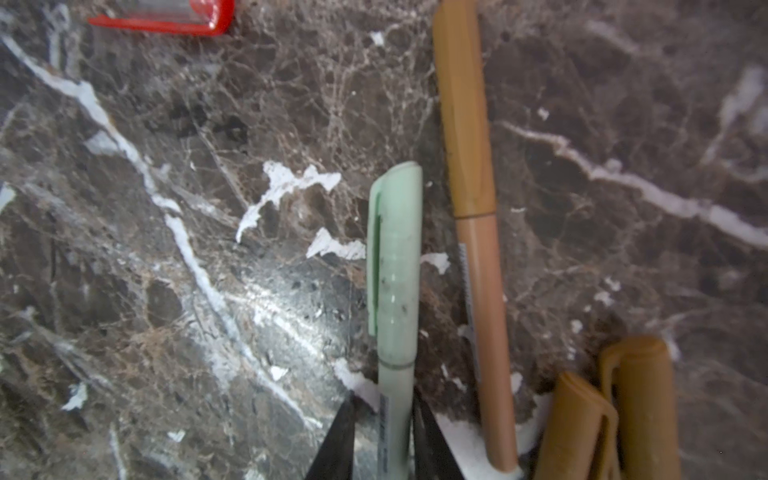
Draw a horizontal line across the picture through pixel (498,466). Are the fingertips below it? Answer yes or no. No
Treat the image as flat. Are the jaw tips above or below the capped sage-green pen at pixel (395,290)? Below
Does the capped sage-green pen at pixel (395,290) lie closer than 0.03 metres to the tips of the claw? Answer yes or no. No
